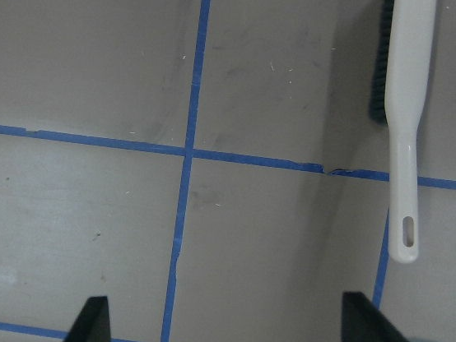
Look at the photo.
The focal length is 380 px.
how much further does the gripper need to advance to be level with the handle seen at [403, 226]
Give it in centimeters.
19.1

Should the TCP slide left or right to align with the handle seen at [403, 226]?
right

